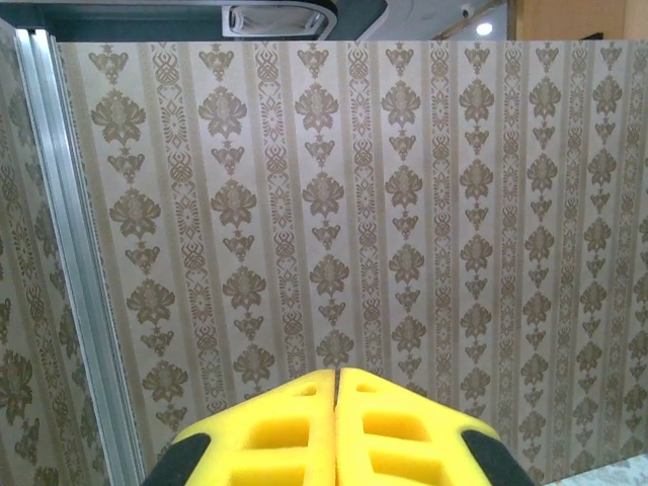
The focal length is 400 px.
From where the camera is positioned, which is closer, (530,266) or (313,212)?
(313,212)

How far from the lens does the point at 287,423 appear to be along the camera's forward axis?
0.073 metres

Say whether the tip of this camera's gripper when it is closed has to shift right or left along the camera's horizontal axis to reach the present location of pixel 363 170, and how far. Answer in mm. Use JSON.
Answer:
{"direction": "right", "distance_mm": 58}

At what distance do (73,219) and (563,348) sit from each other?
0.929 m

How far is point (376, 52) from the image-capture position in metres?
0.611

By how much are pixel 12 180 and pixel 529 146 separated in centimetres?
77.6

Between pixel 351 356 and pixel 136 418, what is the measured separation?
14.43 inches

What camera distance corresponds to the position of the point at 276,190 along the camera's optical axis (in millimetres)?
616

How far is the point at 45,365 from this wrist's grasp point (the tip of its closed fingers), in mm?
495

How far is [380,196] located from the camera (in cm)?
66.1

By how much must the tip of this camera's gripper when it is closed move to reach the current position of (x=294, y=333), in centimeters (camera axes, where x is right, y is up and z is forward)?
(-5.8, -11.8, 57.5)

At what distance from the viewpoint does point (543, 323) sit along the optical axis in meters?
0.802

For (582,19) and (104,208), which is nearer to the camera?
(104,208)

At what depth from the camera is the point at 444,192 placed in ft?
2.264

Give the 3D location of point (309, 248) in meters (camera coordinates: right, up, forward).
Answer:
(-0.030, -0.008, 0.647)

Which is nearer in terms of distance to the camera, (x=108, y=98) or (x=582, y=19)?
(x=108, y=98)

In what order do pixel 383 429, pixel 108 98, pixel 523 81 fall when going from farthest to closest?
pixel 523 81
pixel 108 98
pixel 383 429

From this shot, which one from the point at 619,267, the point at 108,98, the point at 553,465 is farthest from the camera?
the point at 553,465

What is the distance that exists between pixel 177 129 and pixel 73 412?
402 millimetres

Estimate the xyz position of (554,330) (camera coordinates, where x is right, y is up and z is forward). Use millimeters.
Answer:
(471, -181, 813)

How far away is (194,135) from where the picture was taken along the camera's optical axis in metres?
0.570

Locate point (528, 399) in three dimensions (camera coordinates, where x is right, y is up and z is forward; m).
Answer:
(0.426, -0.331, 0.830)

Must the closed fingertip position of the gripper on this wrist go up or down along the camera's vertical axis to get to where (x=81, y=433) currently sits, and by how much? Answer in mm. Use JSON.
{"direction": "down", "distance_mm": 218}

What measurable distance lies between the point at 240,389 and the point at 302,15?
355.5cm

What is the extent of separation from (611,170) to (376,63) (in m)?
0.528

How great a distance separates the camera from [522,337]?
2.610 feet

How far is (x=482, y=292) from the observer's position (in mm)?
750
